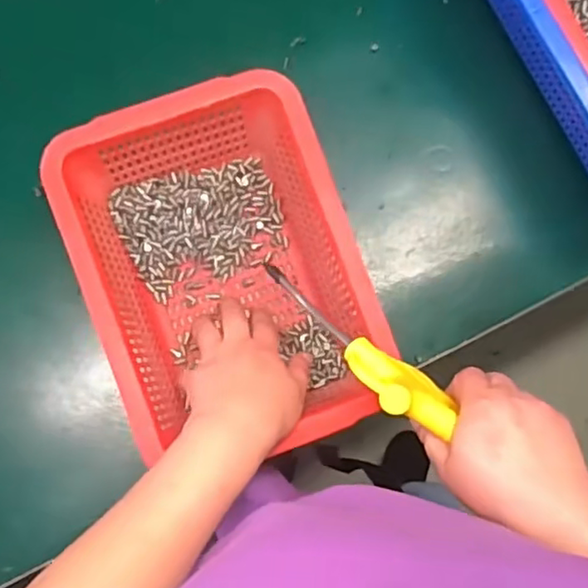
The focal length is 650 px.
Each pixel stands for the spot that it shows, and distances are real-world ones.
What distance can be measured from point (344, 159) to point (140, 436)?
29.4cm

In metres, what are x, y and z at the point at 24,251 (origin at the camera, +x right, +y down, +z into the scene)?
(-0.231, -0.034, 0.575)

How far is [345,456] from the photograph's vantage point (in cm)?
62.9

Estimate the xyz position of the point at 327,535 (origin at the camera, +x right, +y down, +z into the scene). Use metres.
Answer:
(0.017, 0.121, 0.316)

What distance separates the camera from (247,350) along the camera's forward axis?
0.48m

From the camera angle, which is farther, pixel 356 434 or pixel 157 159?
pixel 356 434

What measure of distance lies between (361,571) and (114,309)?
28.5cm

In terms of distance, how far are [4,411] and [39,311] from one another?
0.300 ft

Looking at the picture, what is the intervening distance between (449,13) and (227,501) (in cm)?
47.5

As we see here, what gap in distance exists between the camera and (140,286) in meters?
0.55

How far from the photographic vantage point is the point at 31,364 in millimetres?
572

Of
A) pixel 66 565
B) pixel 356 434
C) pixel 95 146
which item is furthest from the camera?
pixel 356 434

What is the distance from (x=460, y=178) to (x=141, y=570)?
16.73 inches

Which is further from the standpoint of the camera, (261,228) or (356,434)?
(356,434)

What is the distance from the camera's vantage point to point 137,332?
19.82 inches

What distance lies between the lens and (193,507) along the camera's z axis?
0.37 metres

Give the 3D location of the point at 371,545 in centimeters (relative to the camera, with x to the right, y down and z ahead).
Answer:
(3.7, 12.0, 29.9)

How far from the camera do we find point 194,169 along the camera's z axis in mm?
561

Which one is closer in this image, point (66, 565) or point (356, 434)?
point (66, 565)

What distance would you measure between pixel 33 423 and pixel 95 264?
0.575 ft

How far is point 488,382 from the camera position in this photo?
0.42 meters

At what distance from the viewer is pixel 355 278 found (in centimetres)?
48.1

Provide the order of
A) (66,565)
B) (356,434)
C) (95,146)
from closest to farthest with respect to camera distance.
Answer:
(66,565) → (95,146) → (356,434)
